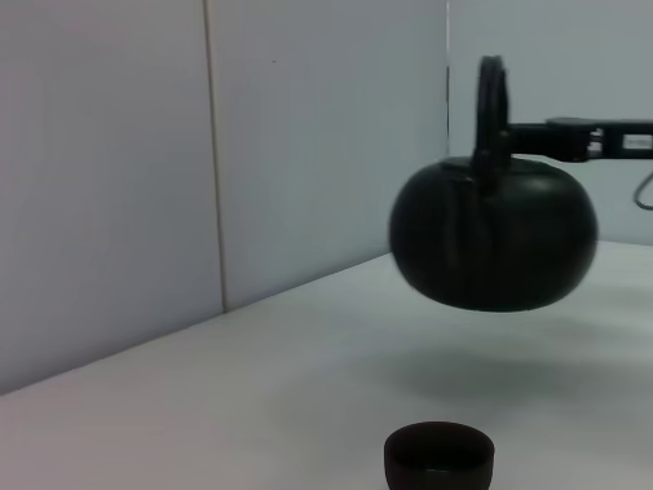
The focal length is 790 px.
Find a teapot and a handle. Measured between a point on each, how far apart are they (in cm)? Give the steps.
Teapot: pixel (494, 235), depth: about 42.4 cm
Handle: pixel (492, 120), depth: about 41.9 cm
Gap in the image plane: about 6.1 cm
Depth gap = 42.4 - 41.9 = 0.5 cm
Straight-line distance = sqrt(gap in the image plane^2 + depth gap^2) = sqrt(6.1^2 + 0.5^2) = 6.1 cm
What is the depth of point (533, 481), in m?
0.390
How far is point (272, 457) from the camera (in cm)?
42.0
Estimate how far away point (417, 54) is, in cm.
89.4
